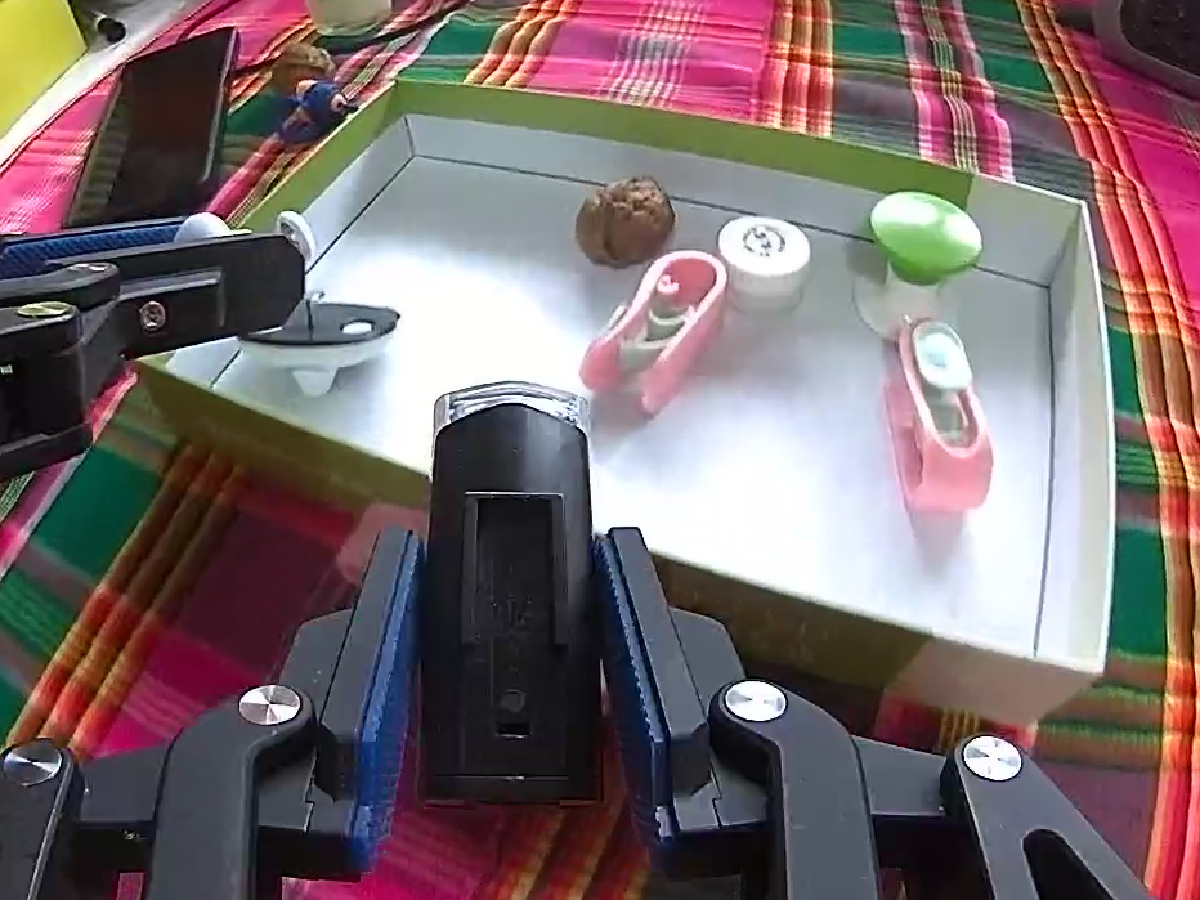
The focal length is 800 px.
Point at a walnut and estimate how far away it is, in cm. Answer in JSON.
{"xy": [623, 225], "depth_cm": 22.6}
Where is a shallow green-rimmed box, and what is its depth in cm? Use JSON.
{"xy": [760, 487], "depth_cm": 18.5}
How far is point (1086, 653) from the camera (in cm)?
11.2
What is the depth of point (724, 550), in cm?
17.5
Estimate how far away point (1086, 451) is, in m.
0.147
